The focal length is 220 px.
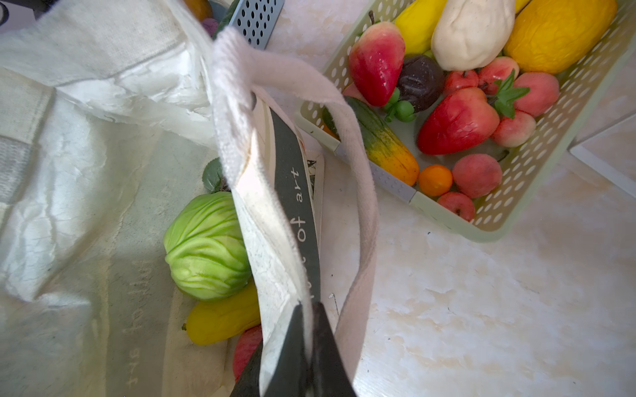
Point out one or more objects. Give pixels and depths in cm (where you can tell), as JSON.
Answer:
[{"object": "bag", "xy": [86, 179], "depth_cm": 15.7}, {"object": "dark strip", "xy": [296, 206]}]

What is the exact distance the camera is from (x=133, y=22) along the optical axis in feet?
0.295

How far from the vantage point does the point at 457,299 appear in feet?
0.747

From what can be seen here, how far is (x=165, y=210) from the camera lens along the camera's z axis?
0.785ft

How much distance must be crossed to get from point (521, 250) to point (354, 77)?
0.781 feet

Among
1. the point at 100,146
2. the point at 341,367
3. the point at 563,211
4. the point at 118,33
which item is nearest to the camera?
the point at 341,367

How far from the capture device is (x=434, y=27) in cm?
25.1

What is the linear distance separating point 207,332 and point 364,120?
10.34 inches

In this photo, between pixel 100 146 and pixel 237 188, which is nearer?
pixel 237 188

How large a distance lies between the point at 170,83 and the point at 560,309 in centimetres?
35.4

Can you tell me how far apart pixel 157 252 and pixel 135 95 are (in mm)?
161

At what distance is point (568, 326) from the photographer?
0.658 ft

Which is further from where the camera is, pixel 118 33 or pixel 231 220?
pixel 231 220

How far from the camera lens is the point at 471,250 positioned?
9.21 inches

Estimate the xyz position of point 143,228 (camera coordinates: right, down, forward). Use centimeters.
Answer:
(-16.6, 3.8, 22.4)

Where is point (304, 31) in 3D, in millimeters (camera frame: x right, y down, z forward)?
(-7, -244, 369)

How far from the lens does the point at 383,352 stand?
235mm

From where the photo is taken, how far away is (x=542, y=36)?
0.678 feet
